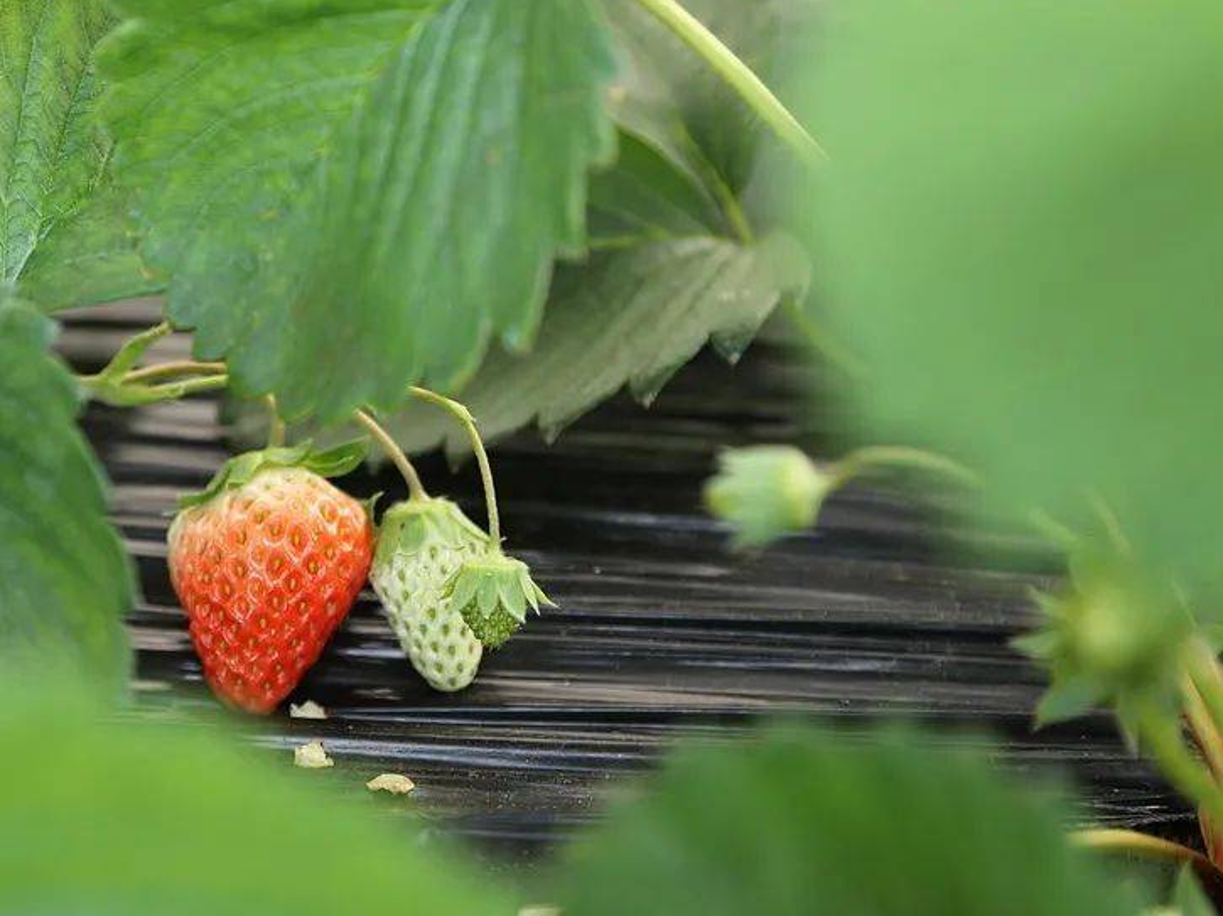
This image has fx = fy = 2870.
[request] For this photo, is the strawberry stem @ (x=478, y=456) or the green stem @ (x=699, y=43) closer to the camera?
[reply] The green stem.
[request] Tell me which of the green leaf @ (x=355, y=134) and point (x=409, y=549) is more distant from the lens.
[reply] Point (x=409, y=549).
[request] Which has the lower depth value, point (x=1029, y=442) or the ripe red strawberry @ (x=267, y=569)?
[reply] Point (x=1029, y=442).
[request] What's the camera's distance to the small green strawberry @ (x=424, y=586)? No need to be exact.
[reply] Approximately 43 cm.
